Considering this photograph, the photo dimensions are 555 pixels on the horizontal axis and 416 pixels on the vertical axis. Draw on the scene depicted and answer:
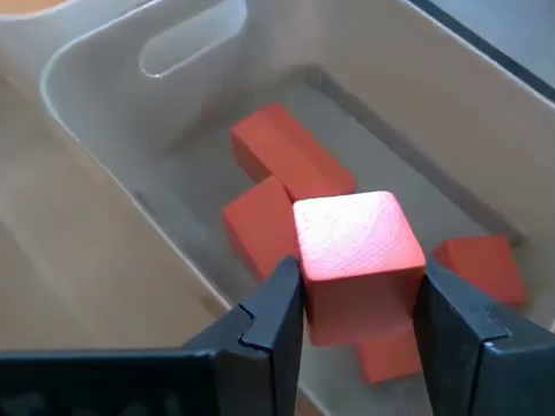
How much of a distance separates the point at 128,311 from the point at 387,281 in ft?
0.466

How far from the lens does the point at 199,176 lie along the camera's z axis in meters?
0.221

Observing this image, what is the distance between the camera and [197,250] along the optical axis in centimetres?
20.2

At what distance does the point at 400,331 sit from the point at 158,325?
124mm

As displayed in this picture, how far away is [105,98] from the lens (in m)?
0.161

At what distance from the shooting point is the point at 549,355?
0.043 meters

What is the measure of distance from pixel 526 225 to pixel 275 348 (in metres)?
0.165

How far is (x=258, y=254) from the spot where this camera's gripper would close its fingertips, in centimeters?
6.3

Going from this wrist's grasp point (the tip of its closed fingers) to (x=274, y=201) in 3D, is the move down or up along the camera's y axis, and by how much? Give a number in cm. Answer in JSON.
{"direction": "up", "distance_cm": 2.2}

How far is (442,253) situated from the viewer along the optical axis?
168 millimetres

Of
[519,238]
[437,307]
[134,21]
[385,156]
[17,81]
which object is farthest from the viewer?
[17,81]

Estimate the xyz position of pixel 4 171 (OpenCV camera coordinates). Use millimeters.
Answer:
(-146, -20, 217)

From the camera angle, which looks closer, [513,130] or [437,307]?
[437,307]

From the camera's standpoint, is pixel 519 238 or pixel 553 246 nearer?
pixel 553 246

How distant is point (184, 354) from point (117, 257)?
0.178 metres

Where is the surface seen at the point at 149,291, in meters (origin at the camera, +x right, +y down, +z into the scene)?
(-0.062, 0.041, 0.192)

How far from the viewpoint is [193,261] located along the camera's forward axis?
0.653ft

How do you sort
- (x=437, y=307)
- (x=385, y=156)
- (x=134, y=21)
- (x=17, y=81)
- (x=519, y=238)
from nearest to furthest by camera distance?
(x=437, y=307), (x=134, y=21), (x=519, y=238), (x=385, y=156), (x=17, y=81)

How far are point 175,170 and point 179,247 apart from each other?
47 mm

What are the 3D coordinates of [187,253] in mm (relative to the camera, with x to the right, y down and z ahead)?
(-46, 24, 201)

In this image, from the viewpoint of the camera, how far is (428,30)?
0.156 meters

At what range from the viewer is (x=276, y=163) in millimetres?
179

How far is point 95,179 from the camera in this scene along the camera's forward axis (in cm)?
21.8

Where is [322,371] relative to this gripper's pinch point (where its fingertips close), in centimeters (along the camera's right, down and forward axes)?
(-0.1, 5.9, 7.0)

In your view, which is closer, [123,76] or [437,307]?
[437,307]

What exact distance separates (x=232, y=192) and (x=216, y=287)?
52 millimetres

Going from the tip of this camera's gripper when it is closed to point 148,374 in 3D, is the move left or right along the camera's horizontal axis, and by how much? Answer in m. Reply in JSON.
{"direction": "left", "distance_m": 0.035}
